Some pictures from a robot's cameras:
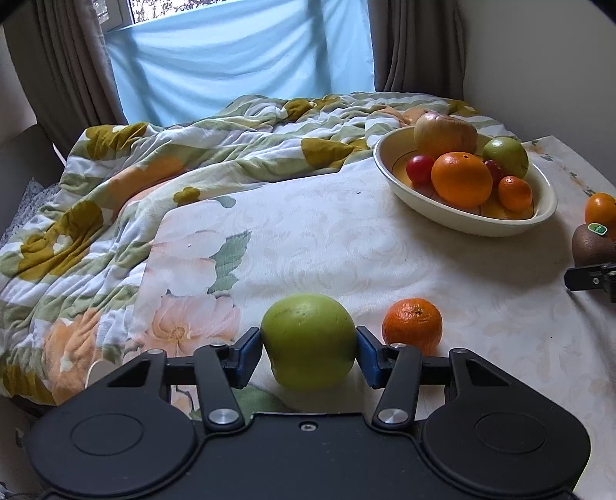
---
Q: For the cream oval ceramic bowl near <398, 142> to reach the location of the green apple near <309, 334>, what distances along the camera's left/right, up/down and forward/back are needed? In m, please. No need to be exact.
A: left: 0.10 m; down: 0.17 m; back: 0.17 m
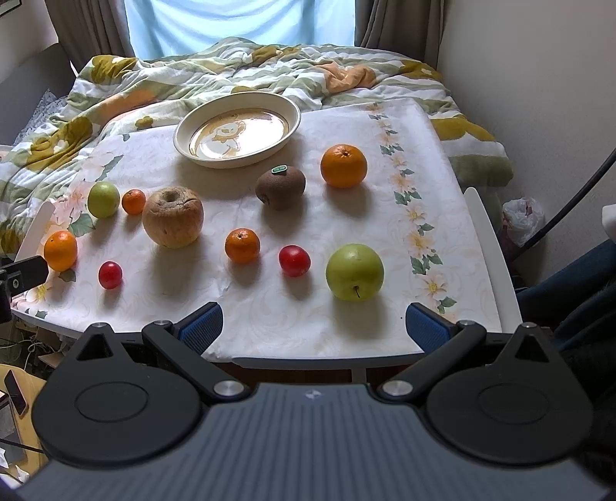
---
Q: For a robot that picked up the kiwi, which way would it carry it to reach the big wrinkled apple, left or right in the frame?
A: left
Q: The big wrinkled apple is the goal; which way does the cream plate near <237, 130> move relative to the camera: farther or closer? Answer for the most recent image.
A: closer
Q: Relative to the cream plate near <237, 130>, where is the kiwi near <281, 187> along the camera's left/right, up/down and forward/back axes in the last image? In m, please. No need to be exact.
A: right: 0.09 m; down: 0.12 m; back: 0.12 m
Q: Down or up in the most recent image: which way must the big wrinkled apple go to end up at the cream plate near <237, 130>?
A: up
